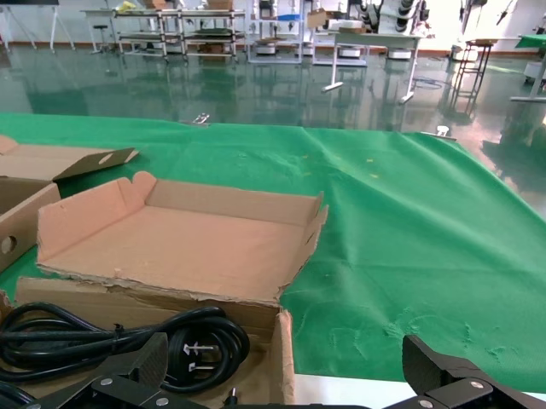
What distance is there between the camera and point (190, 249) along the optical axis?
34.7 centimetres

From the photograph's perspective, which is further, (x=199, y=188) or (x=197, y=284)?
(x=199, y=188)

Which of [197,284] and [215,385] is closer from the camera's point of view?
[215,385]

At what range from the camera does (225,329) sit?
243 mm

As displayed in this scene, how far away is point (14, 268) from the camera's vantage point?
0.348m

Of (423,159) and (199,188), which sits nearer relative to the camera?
(199,188)

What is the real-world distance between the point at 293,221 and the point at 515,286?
0.769 feet

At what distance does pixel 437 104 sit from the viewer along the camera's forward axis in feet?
10.062

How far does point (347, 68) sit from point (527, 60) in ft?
8.131

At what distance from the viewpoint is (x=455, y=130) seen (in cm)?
256.5

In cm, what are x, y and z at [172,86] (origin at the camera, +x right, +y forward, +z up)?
(-110.0, 359.0, 129.3)

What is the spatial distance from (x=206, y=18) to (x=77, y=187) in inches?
184.41

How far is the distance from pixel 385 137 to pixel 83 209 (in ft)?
1.732

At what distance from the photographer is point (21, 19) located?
4875 mm

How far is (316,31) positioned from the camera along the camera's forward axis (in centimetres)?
323.6

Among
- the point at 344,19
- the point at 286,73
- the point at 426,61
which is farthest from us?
the point at 426,61

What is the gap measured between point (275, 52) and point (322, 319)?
476.8 cm

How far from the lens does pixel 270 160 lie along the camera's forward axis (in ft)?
1.872

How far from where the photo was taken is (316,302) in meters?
0.308

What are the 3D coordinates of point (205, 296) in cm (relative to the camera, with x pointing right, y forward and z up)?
(-5.5, 26.5, -7.2)

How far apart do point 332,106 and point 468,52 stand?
2354 millimetres

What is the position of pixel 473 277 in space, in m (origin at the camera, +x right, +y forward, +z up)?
(0.198, 0.329, -0.071)

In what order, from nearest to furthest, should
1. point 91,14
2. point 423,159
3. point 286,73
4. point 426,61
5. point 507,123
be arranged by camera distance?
point 423,159 → point 507,123 → point 286,73 → point 426,61 → point 91,14
